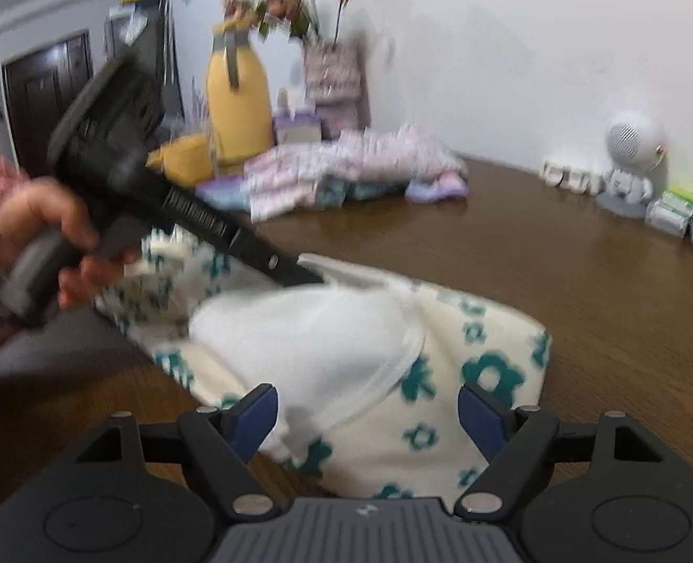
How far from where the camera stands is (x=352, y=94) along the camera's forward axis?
0.83 metres

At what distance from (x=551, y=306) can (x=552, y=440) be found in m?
0.21

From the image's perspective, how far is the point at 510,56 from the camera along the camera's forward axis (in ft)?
1.68

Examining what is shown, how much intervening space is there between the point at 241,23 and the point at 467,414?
0.85 meters

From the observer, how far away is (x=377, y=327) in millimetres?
175

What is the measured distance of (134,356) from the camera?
0.808 ft

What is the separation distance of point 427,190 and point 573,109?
27.1 cm

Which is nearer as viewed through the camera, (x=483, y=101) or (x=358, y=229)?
(x=358, y=229)

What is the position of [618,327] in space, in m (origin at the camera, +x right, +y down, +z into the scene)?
(0.188, 0.030, 0.223)

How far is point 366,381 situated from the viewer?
0.16m

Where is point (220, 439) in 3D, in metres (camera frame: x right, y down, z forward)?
(-0.028, 0.034, 0.078)

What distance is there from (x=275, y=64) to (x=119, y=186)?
1.18m

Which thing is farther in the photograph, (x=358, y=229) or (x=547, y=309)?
(x=358, y=229)

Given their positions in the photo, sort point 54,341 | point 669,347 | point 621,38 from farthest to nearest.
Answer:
point 621,38
point 54,341
point 669,347

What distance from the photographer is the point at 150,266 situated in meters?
0.27

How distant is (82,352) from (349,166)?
33.4cm

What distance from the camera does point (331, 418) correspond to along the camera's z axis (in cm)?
15.8

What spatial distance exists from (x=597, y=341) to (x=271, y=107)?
2.617 feet

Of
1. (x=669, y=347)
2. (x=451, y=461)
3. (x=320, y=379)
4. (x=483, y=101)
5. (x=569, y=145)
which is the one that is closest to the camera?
(x=451, y=461)

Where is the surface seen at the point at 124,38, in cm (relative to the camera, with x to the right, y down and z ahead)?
(-172.6, -186.5, 221.4)

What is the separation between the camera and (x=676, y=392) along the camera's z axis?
16.4cm

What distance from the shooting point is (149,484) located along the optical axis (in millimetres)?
56

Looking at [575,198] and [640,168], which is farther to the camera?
[575,198]
